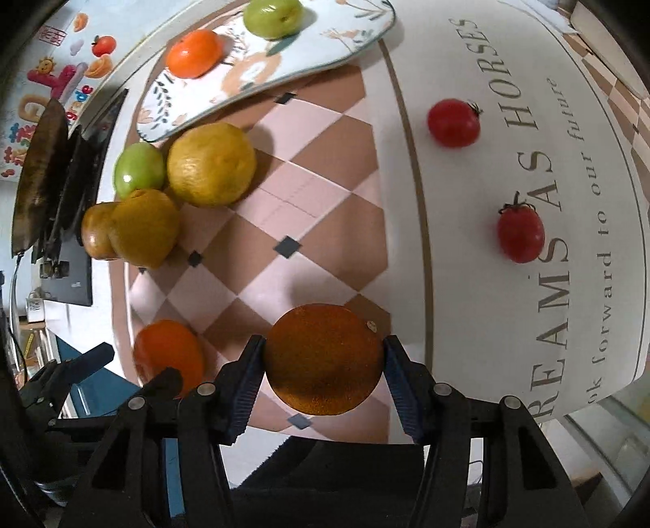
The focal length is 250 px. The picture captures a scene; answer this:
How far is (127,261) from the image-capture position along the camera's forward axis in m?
0.147

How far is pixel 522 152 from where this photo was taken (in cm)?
11.0

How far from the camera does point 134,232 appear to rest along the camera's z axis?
0.446 ft

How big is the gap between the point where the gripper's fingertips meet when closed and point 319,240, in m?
0.061

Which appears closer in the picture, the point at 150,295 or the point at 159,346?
the point at 159,346

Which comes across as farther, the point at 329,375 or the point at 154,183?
the point at 154,183

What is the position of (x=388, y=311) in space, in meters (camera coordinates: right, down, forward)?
(0.037, 0.020, 0.138)

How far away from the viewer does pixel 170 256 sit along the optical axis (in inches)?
7.45

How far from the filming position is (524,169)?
11.0cm

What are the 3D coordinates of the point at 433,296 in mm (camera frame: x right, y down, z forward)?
(62, 12, 131)

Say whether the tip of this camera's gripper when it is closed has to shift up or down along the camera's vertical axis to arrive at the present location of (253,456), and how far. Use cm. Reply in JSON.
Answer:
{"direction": "down", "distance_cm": 93.3}

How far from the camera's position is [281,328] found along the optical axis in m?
0.099

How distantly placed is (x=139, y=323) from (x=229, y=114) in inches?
8.75

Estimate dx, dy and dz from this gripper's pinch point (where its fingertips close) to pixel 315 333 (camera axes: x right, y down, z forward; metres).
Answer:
(-0.004, -0.015, -0.039)

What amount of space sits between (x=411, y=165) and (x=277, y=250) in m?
0.099

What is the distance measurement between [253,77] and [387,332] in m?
0.224

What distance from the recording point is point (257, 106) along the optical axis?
16.4 centimetres

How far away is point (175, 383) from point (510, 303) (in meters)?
0.194

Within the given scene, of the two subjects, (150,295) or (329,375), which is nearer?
(329,375)

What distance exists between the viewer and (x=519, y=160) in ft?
0.363

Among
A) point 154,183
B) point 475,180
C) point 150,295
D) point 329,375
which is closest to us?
point 329,375

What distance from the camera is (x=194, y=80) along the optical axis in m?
0.182

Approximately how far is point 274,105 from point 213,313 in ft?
0.548

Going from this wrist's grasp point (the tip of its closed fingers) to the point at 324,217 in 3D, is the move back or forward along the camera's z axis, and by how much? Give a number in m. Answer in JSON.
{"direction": "forward", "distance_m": 0.020}

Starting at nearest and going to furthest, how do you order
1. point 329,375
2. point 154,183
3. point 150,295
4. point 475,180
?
point 329,375 < point 475,180 < point 154,183 < point 150,295

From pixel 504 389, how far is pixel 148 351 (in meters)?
0.233

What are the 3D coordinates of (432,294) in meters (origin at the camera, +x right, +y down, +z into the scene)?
(0.061, 0.010, 0.131)
